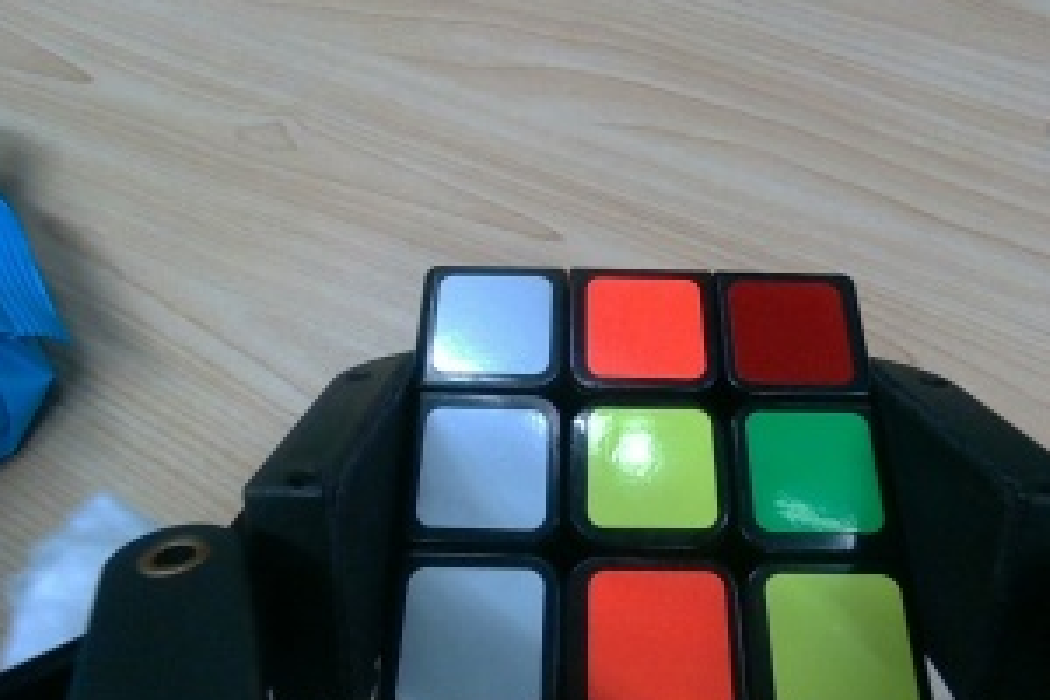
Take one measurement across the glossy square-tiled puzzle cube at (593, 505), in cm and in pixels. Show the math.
True size: about 5.6 cm
Opposite edges: (412, 501), (895, 513)
Size in pixels = sqrt((895 - 412)^2 + (513 - 501)^2) = 483 px
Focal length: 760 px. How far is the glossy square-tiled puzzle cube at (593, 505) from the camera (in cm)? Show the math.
Depth = focal length * true size / size in pixels = 760 * 5.6 / 483 = 8.8 cm
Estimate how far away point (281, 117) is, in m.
0.24
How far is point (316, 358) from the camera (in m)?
0.20
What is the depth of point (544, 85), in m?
0.25
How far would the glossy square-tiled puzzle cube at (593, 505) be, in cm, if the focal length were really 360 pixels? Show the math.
Depth = focal length * true size / size in pixels = 360 * 5.6 / 483 = 4.2 cm
